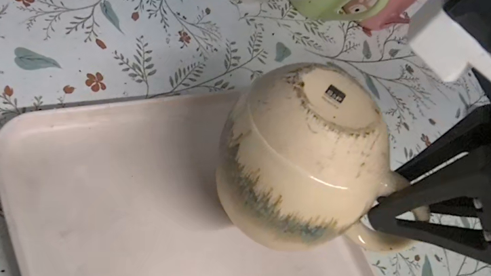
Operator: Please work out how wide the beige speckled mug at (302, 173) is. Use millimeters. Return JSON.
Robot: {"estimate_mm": 96}
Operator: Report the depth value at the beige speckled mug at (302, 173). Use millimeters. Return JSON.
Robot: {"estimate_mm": 245}
